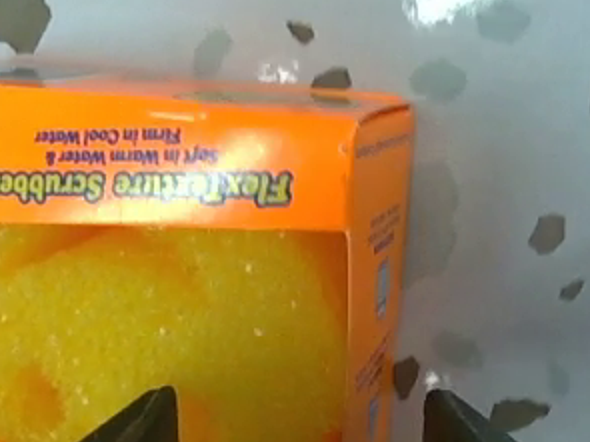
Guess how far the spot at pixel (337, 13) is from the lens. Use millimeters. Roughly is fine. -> 163
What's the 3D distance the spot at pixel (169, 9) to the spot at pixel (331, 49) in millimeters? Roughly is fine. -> 38
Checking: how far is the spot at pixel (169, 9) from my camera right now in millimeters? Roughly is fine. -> 176
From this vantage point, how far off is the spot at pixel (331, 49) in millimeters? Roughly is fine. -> 165
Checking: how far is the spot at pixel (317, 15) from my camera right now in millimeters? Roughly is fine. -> 165
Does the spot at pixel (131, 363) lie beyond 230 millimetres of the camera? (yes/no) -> No
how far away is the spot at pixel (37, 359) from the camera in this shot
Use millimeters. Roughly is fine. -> 153
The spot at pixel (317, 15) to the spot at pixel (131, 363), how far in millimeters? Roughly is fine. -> 79
